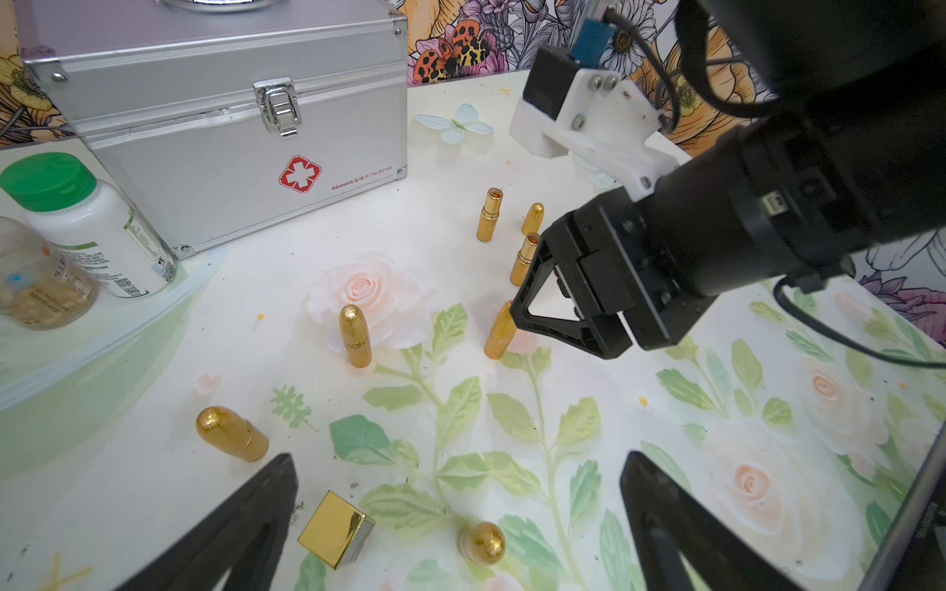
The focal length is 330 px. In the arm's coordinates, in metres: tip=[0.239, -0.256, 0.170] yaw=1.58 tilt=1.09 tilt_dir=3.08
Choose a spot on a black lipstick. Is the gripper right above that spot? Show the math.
Black lipstick: at (336, 529)
Going straight down, the gripper lands at: (432, 511)
Gap right in the image ≈ -0.050 m
Gap up in the image ≈ -0.011 m
Image right, in the arm's axes = (cos(yaw), sin(yaw)) = (cos(1.58), sin(1.58)) = (-0.009, 1.000)
Image up, in the arm's axes = (-sin(yaw), cos(yaw)) = (-1.000, -0.009)
Move = gap right · image right + gap up · image up = -0.050 · (-0.009, 1.000) + (-0.011) · (-1.000, -0.009) = (0.011, -0.050) m
Target = tip + move = (0.239, -0.256) + (0.011, -0.050) = (0.250, -0.306) m
Length of the move = √(0.011² + (-0.050)²) = 0.051 m
Lined up (within 0.02 m)? 0.051 ≥ 0.02, so no
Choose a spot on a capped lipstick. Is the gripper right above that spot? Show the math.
Capped lipstick: at (354, 334)
Going straight down, the gripper lands at: (432, 511)
Gap right in the image ≈ -0.064 m
Gap up in the image ≈ 0.099 m
Image right, in the arm's axes = (cos(yaw), sin(yaw)) = (cos(1.58), sin(1.58)) = (-0.009, 1.000)
Image up, in the arm's axes = (-sin(yaw), cos(yaw)) = (-1.000, -0.009)
Move = gap right · image right + gap up · image up = -0.064 · (-0.009, 1.000) + 0.099 · (-1.000, -0.009) = (-0.098, -0.065) m
Target = tip + move = (0.239, -0.256) + (-0.098, -0.065) = (0.141, -0.321) m
Length of the move = √((-0.098)² + (-0.065)²) = 0.118 m
Lined up (within 0.02 m)? 0.118 ≥ 0.02, so no
